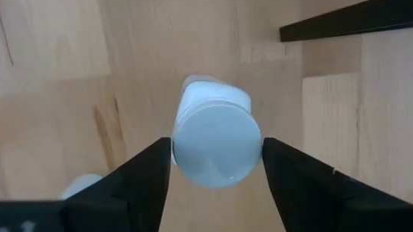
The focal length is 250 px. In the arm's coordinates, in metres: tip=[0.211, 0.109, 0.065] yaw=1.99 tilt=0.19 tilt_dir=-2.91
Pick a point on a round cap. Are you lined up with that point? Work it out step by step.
Round cap: at (183, 149)
Where the gripper would land: (220, 149)
Error right in the image ~ -0.016 m
Error up in the image ~ 0.003 m
Image right, in the arm's axes = (cos(yaw), sin(yaw)) = (cos(1.99), sin(1.99)) = (-0.407, 0.913)
Image up, in the arm's axes = (-sin(yaw), cos(yaw)) = (-0.913, -0.407)
Move = error right * image right + error up * image up = -0.016 * (-0.407, 0.913) + 0.003 * (-0.913, -0.407) = (0.004, -0.016) m
Target = tip + move = (0.211, 0.109) + (0.004, -0.016) = (0.215, 0.093) m
Distance to move = sqrt(0.004**2 + (-0.016)**2) = 0.016 m
Lined up (within 0.02 m)? 0.016 < 0.02, so yes
